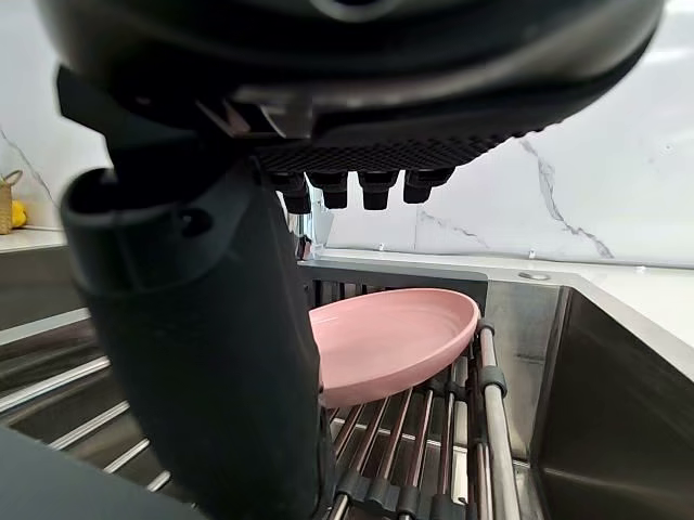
Query: Camera-wise, the surface at (195, 320) or the surface at (627, 210), which is closer? Reply in plain English.
Result: Weighing the surface at (195, 320) against the surface at (627, 210) for camera distance, the nearer is the surface at (195, 320).
Query: Camera-wise, the surface at (447, 244) or the surface at (522, 346), which is closer? Reply in plain English.
Result: Weighing the surface at (447, 244) against the surface at (522, 346) for camera distance, the nearer is the surface at (522, 346).
Query: Camera-wise, the surface at (63, 390) or the surface at (408, 17), which is closer? Reply in plain English.
Result: Weighing the surface at (63, 390) against the surface at (408, 17) for camera distance, the nearer is the surface at (408, 17).
Query: How far does the camera sit from the surface at (612, 289)? In meters, please. Reply in plain English.
Result: In this image, the depth of the surface at (612, 289) is roughly 0.348 m.
Query: Can you estimate how far the surface at (408, 17) is from the surface at (63, 390)? In meters, please. Reply in plain English.
Result: The segment joining the surface at (63, 390) and the surface at (408, 17) has a length of 0.265 m.
